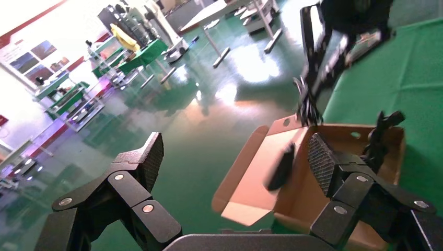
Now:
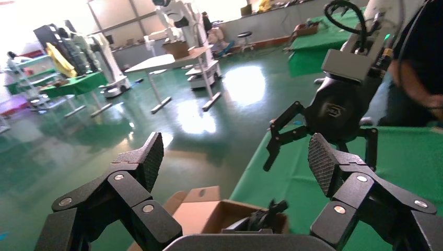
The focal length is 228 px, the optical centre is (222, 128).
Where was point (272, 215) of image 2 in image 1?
[383, 130]
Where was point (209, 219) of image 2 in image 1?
[300, 145]
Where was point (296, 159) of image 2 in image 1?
[404, 66]
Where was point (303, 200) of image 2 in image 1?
[423, 110]
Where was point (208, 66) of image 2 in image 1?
[263, 2]
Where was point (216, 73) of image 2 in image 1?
[272, 9]
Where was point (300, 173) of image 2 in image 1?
[412, 82]
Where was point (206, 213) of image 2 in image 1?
[295, 140]
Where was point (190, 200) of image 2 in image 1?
[274, 132]
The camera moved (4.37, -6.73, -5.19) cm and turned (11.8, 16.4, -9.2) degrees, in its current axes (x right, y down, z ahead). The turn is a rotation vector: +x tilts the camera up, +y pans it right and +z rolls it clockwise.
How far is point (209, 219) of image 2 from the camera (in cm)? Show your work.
Match in image 1: (300, 145)
Lens distortion: small
Corrected for the turn = (300, 145) rotated by (-11.8, -16.4, 9.2) degrees = (226, 199)
Disparity in y = 199 - 219 = -20 px
Pixels from centre = 199 - 128 = 71 px
Depth = (focal length * move down - pixels from centre * move ahead) / disparity = (228 * (-6.73) - 71 * (-5.19)) / (-20) = (-1534.44 - (-368.49)) / (-20) = -1165.95 / (-20) = 58.3 cm
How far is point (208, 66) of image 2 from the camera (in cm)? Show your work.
Match in image 1: (263, 2)
Lens distortion: small
Corrected for the turn = (263, 2) rotated by (-11.8, -16.4, 9.2) degrees = (211, 62)
Disparity in y = 62 - 66 = -4 px, too small to triangulate
Estimated depth ~ 391.2 cm
